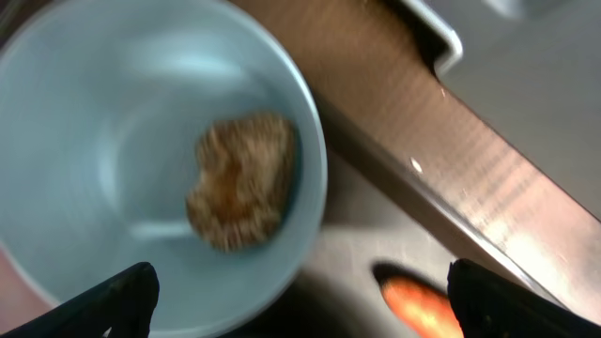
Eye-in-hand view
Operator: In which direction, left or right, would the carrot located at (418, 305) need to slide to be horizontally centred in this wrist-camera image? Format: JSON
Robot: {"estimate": "left"}
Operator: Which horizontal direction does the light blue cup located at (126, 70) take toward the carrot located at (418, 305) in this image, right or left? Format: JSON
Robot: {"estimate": "right"}
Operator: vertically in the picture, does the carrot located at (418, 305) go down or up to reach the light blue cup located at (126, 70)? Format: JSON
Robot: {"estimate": "up"}
